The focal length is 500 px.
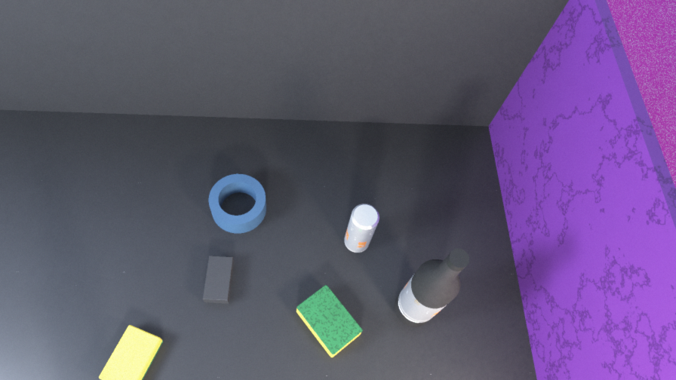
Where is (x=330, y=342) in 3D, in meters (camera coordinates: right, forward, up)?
(-0.015, 0.925, -0.281)

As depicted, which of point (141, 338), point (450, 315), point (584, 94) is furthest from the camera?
point (450, 315)

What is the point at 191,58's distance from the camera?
988 millimetres

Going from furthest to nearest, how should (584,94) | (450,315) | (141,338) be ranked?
(450,315) > (141,338) > (584,94)

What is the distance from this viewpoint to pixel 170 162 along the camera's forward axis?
3.611 ft

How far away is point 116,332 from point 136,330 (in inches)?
2.01

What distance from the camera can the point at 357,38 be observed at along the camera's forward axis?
95.1cm

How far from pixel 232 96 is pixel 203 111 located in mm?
96

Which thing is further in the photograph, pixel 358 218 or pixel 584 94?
pixel 358 218

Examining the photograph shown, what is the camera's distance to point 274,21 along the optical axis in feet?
2.976

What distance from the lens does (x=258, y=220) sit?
1034mm

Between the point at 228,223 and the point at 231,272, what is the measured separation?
9.7cm

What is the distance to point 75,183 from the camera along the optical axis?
105.7cm

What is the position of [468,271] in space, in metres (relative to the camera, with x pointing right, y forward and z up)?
(0.274, 1.051, -0.171)

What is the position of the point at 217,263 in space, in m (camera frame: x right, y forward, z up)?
(-0.235, 0.982, -0.144)

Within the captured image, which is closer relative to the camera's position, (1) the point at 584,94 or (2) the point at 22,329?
(1) the point at 584,94

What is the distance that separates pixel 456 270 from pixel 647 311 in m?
0.254

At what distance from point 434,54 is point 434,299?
482 mm

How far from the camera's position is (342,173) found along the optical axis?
112.9 centimetres

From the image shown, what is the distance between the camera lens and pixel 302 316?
94.6cm

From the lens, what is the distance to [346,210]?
1.088 meters

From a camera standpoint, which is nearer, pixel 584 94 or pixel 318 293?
pixel 584 94

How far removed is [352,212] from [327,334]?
0.230 m
